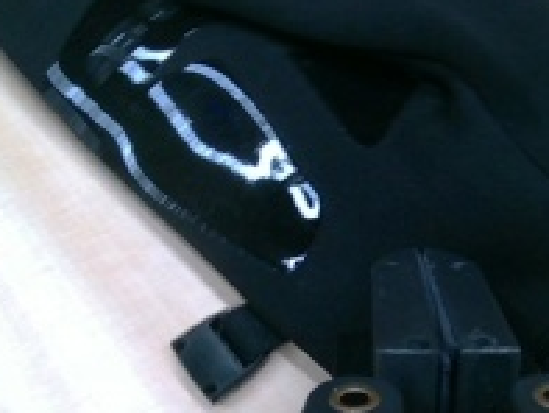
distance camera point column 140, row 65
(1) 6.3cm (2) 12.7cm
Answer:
(2)
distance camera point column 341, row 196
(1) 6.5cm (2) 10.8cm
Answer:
(2)
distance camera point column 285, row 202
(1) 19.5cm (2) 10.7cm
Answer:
(2)
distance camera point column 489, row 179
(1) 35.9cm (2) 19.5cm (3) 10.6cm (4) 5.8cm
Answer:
(3)
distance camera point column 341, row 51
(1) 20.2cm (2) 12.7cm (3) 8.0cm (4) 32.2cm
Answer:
(2)
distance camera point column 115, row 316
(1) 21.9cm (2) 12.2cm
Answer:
(2)
